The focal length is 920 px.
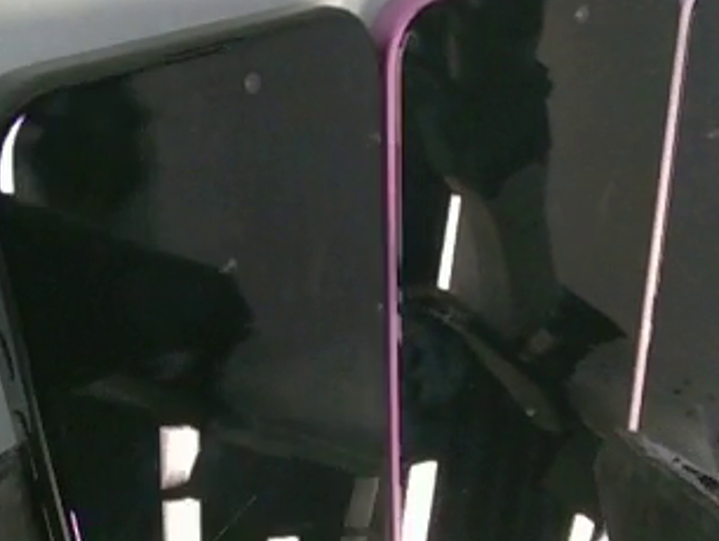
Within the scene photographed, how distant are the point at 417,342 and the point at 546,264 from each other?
0.034m

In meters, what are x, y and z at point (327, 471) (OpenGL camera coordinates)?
(-0.006, -0.037, -0.167)

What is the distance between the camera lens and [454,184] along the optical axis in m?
0.170

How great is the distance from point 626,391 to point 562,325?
3.5cm

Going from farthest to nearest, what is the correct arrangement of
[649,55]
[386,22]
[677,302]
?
1. [677,302]
2. [649,55]
3. [386,22]

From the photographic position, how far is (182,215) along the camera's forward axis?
0.131 metres

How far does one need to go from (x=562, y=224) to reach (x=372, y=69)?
0.206 ft

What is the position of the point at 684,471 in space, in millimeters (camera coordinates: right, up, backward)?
(44, -27, -123)

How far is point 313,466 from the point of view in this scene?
164mm

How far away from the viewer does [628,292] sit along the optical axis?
0.210 metres

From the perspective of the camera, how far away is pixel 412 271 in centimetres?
17.1

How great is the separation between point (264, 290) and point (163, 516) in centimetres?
4.0

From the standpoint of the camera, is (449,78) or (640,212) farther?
(640,212)

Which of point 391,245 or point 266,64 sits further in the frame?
point 391,245

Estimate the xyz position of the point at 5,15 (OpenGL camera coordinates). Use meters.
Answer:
(-0.048, 0.034, -0.125)

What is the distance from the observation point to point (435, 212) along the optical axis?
170 millimetres

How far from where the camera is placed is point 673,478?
4.67 inches

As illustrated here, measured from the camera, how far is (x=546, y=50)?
0.172 meters

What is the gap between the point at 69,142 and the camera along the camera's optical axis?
0.118 metres

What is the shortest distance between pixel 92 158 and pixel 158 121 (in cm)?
1.1

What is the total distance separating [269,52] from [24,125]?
37 millimetres

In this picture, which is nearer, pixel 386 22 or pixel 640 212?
pixel 386 22

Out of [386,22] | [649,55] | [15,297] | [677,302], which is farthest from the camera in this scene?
[677,302]
